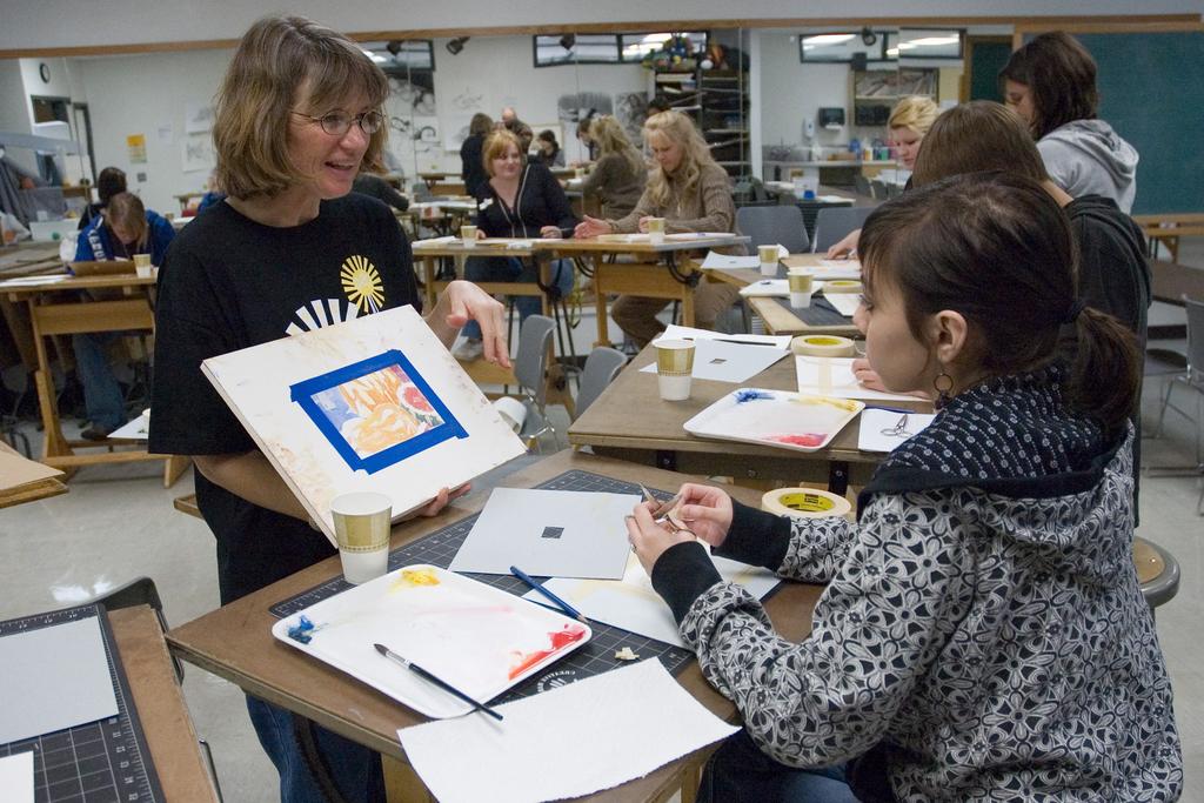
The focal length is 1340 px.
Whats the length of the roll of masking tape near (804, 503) 0.12 m
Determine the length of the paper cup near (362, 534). 0.10 m
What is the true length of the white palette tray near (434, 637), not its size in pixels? 0.33 m
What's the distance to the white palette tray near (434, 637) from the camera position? 1.41 m
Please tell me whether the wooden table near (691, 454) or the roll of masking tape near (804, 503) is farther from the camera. the wooden table
